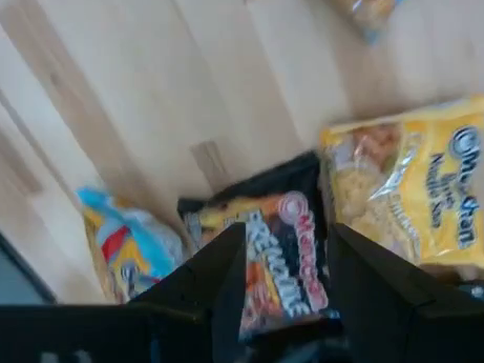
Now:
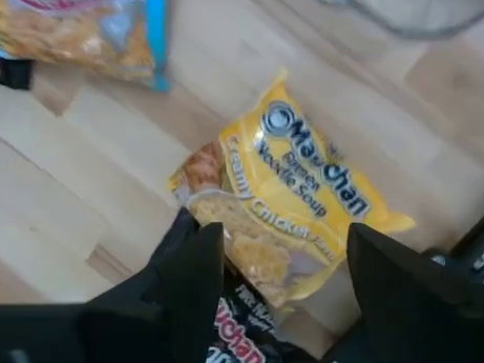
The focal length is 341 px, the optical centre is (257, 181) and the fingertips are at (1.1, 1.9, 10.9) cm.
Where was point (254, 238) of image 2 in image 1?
[376, 220]
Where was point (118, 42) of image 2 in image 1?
out of view
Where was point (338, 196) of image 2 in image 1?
[459, 221]
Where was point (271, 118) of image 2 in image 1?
[460, 139]
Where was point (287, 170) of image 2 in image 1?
[436, 184]
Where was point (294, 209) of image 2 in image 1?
[419, 213]
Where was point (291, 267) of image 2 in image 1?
[388, 250]
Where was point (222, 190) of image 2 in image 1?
[379, 173]
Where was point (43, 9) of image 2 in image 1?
out of view
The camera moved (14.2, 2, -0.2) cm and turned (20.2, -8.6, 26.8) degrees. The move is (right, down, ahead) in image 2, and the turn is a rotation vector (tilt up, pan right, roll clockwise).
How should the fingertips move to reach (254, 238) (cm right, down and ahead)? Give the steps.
Same point in image 1: (376, 220)
Lens distortion: small
Corrected for the turn = (376, 220) rotated by (-20.2, 8.6, -26.8) degrees = (484, 272)
Disparity in x = 484 - 254 = 230 px
Pixels from centre = 484 - 257 = 227 px
Depth = (focal length * move right - pixels from centre * move ahead) / disparity = (341 * 14.2 - 227 * (-0.2)) / 230 = (4842.2 - (-45.4)) / 230 = 4887.6 / 230 = 21.3 cm
Right of the camera = (x - centre x) * depth / focal length = (254 - 257) * 21.3 / 341 = -0.2 cm
Down from the camera = (y - centre y) * depth / focal length = (238 - 181) * 21.3 / 341 = 3.6 cm
Offset = (right, down, depth) - fingertips = (-0.2, 3.6, 21.3) - (1.1, 1.9, 10.9) = (-1.3, 1.7, 10.4) cm
Between the fingers? no
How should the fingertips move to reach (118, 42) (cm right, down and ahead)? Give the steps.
Same point in image 1: out of view, so can't triangulate
Depth: about 21.0 cm
Right of the camera: about -8.7 cm
Down from the camera: about -8.7 cm
Offset = (right, down, depth) - fingertips = (-8.7, -8.7, 21.0) - (1.1, 1.9, 10.9) = (-9.8, -10.6, 10.1) cm
Between the fingers? no
